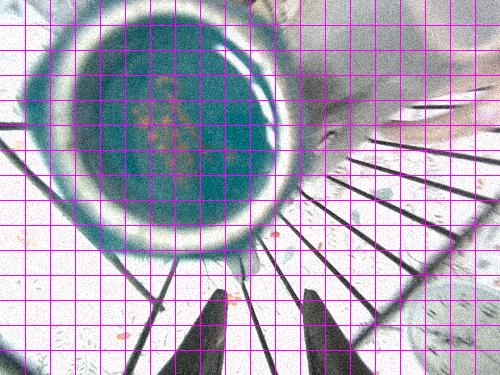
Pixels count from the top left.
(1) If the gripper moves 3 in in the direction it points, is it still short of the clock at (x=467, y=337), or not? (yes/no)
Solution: No.
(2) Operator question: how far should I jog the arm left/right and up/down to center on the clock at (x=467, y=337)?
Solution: Right by 7.4 in / down by 4.7 in.
